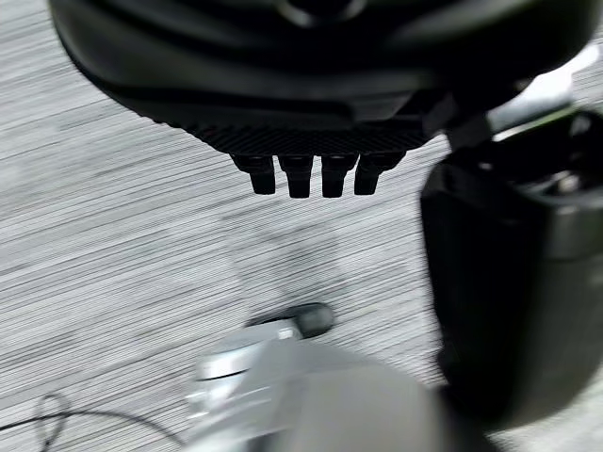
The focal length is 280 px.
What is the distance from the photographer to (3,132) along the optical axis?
24.12 inches

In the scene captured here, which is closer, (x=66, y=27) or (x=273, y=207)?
(x=66, y=27)

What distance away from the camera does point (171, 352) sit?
1.897 feet

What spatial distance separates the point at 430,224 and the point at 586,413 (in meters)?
0.857

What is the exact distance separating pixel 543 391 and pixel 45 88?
0.951 meters

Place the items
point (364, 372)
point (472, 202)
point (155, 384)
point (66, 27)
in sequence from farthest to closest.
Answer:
1. point (155, 384)
2. point (364, 372)
3. point (472, 202)
4. point (66, 27)

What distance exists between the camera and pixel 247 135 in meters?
0.065

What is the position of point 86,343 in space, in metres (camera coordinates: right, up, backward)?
(-0.455, -0.210, -0.571)

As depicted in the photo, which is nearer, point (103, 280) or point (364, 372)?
point (364, 372)

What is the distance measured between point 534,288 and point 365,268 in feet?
1.730

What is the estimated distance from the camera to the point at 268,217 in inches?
24.77

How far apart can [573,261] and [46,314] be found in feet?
2.622

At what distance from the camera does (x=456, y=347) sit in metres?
0.141

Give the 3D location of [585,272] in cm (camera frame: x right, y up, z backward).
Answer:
(9.2, -1.2, -9.7)

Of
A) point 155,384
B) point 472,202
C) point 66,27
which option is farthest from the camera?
point 155,384

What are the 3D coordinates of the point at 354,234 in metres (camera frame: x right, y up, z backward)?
(0.089, 0.006, -0.638)

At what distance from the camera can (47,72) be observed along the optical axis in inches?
25.19

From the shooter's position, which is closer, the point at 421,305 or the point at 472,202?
the point at 472,202

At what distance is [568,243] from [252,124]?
0.346 feet

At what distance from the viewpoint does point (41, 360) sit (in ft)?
1.841

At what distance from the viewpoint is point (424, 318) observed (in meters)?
0.624

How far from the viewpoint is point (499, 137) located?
6.5 cm

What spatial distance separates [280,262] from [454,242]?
51.4 centimetres
